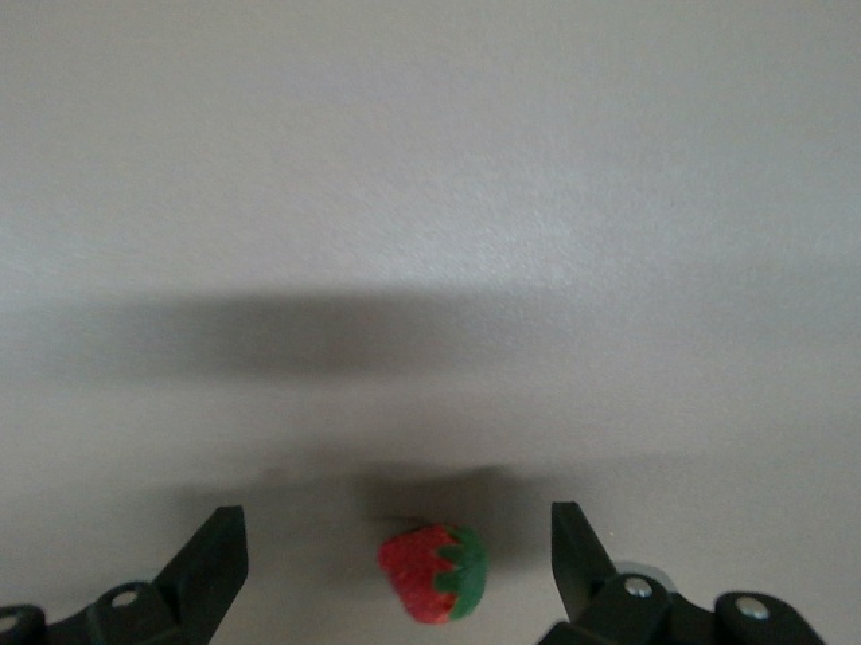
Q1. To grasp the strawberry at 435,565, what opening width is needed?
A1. The span of the strawberry at 435,565 from edge to edge is 3.1 cm.

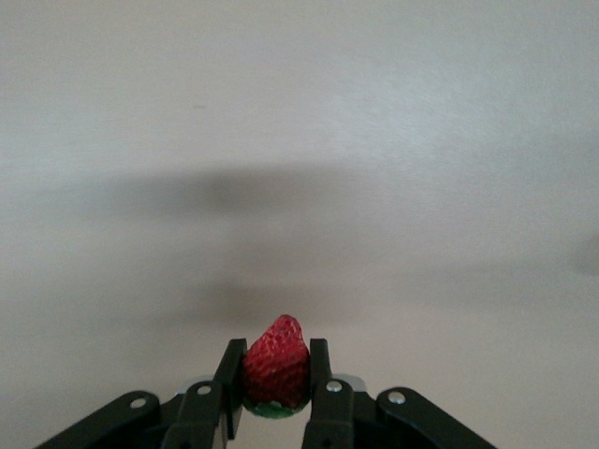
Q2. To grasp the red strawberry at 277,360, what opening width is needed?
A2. The span of the red strawberry at 277,360 from edge to edge is 2.6 cm.

